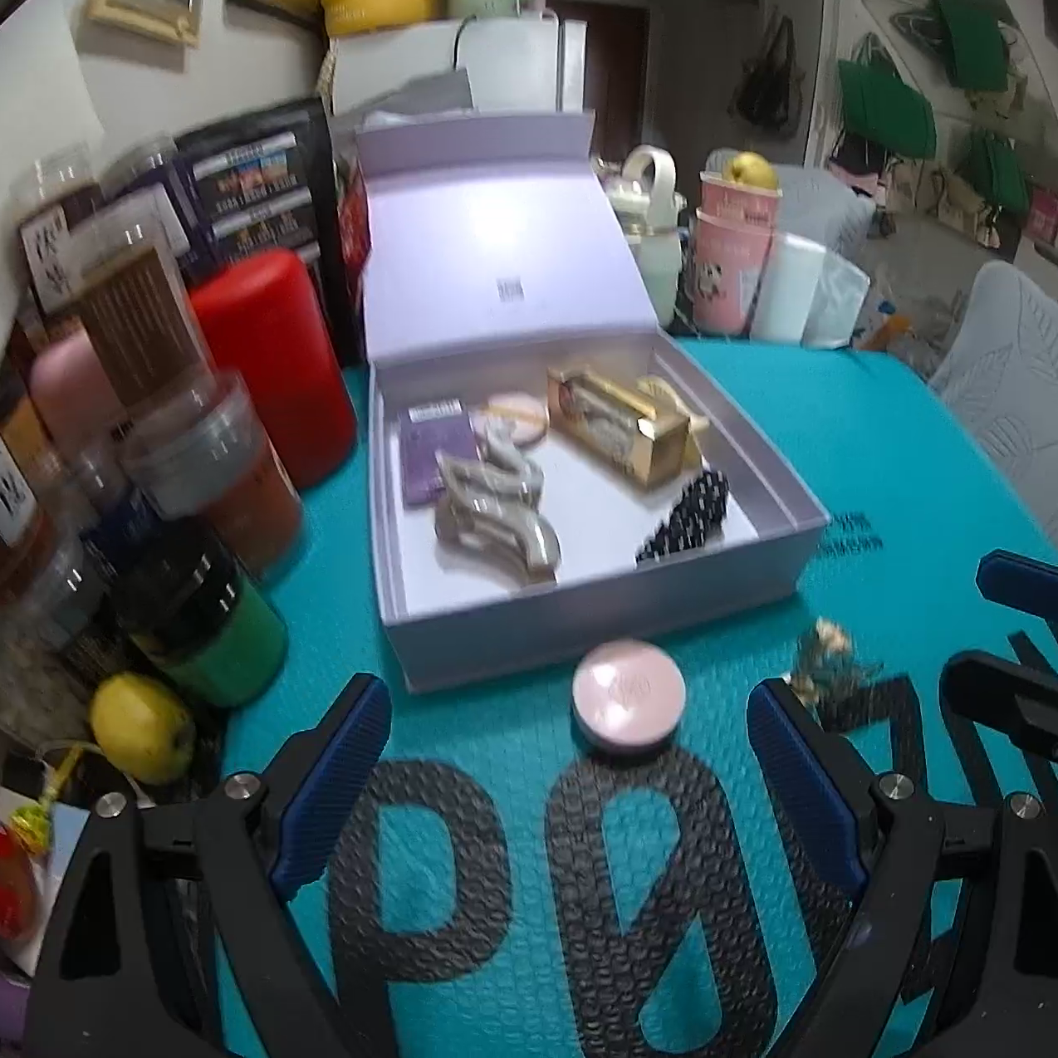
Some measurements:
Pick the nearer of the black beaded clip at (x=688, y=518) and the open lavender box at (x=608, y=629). The closer one is the open lavender box.
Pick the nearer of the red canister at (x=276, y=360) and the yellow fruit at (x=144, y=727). The closer one is the yellow fruit.
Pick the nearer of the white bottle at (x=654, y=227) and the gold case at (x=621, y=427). The closer one is the gold case.
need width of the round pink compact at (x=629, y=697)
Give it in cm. My estimate is 5 centimetres.
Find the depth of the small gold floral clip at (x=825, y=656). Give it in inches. Estimated at 8 inches.
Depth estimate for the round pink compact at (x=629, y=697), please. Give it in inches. 8 inches.
